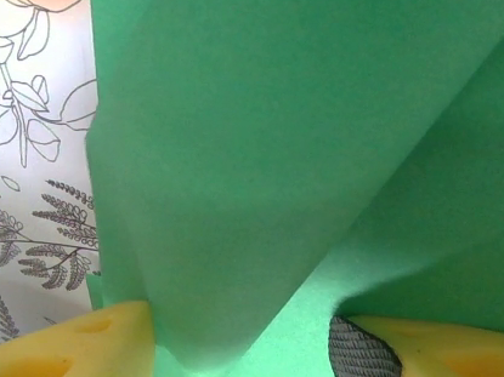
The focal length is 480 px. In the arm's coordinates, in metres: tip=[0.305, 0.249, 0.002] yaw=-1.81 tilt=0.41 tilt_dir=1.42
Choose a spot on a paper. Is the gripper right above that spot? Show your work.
Paper: pixel (349, 30)
Going straight down, the gripper lands at: (261, 319)
Offset right in the image: about 0.013 m
Offset up in the image: about 0.059 m
Image right, in the arm's axes = (cos(yaw), sin(yaw)) = (cos(-1.81), sin(-1.81)) = (-0.237, -0.972)
Image up, in the arm's axes = (-sin(yaw), cos(yaw)) = (0.972, -0.237)
Move = offset right * image right + offset up * image up = 0.013 * (-0.237, -0.972) + 0.059 * (0.972, -0.237) = (0.054, -0.027) m
New position = tip + move = (0.305, 0.249) + (0.054, -0.027) = (0.359, 0.222) m
Length of the move = sqrt(0.054^2 + (-0.027)^2) = 0.060 m
Lined up (within 0.02 m)? 0.060 >= 0.02, so no
